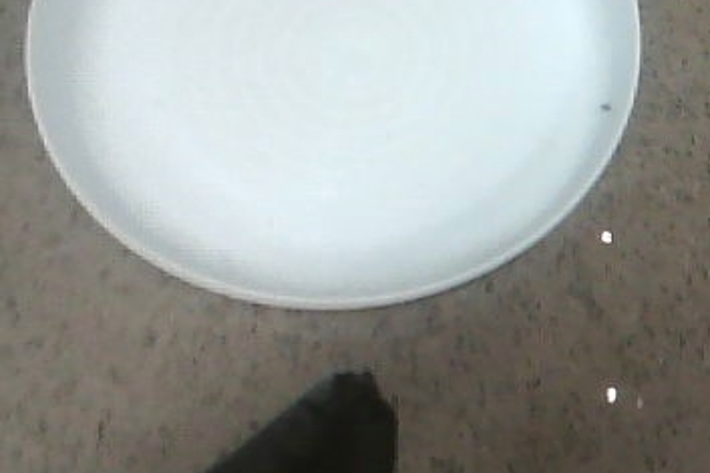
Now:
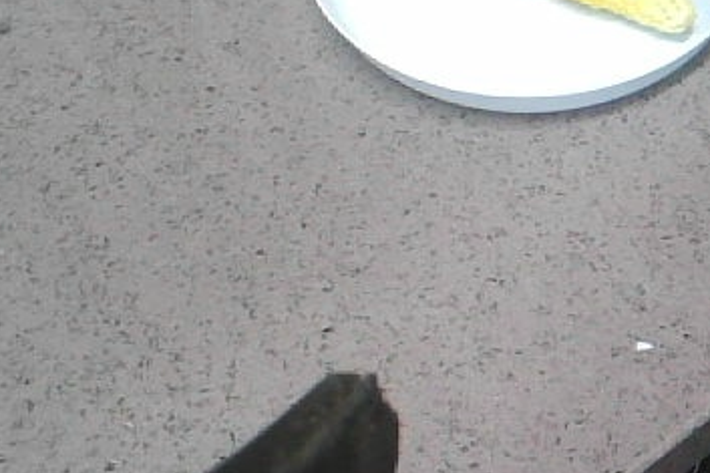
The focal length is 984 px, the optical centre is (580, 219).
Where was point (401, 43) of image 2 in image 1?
[193, 190]
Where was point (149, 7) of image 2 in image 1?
out of view
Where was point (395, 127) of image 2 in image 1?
[198, 323]
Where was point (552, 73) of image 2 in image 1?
[395, 224]
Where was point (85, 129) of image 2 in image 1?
out of view
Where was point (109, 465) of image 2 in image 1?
out of view
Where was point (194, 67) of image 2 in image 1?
out of view
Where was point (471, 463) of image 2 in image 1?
out of view
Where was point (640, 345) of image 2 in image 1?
out of view
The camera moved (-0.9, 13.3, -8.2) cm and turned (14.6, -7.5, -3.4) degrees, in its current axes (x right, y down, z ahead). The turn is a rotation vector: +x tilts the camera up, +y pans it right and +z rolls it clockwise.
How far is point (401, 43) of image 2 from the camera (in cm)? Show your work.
Match in image 1: (193, 190)
Lens distortion: small
With the camera's turn undone = (193, 190) rotated by (-14.6, 7.5, 3.4) degrees = (324, 422)
Shift in y = 422 − 43 = 379 px
Pixels from centre = 422 − 219 = 203 px
Depth = (focal length × move down − pixels from centre × move ahead) ÷ shift = (984 × 13.3 − 203 × (-8.2)) ÷ 379 = (13087.2 − (-1664.6)) ÷ 379 = 14751.8 ÷ 379 = 38.9 cm
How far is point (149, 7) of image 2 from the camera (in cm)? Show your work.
Match in image 1: out of view, so can't triangulate
Depth by eye ≈ 40.8 cm
